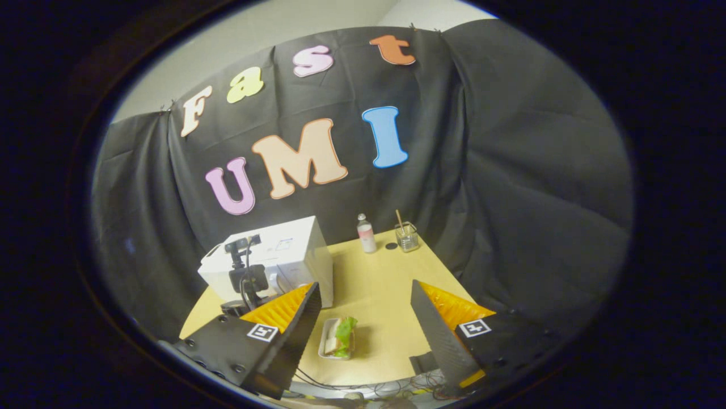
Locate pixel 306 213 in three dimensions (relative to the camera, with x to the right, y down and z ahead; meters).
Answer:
(-0.263, 0.019, 0.813)

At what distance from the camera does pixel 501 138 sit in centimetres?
55.4

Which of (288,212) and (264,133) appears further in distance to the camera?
(288,212)

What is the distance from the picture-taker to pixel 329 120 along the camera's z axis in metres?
0.650

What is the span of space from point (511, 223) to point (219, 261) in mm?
1203

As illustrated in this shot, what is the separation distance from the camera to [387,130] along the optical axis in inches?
27.47

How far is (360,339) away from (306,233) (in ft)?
1.298

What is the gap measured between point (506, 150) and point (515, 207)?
28.8cm

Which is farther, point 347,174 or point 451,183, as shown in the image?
point 451,183

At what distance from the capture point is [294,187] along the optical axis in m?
0.753

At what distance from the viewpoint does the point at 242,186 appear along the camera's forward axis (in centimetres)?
72.1

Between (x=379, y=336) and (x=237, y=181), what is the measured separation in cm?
90.3

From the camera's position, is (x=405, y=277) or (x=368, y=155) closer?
(x=405, y=277)

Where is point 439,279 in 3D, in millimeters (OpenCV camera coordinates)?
(259, 269, 537)

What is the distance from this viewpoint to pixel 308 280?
43.7 centimetres

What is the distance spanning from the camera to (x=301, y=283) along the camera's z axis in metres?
0.438

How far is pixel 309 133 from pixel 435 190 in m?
0.656

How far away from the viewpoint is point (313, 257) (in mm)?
491

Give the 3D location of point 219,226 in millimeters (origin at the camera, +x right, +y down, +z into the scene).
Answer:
(-811, 106, 783)

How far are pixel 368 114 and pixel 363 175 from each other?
0.303 meters

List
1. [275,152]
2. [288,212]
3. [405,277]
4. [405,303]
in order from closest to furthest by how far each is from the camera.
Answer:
[405,303], [405,277], [275,152], [288,212]

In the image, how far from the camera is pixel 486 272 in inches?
35.01

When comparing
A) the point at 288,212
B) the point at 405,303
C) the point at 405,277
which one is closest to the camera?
the point at 405,303
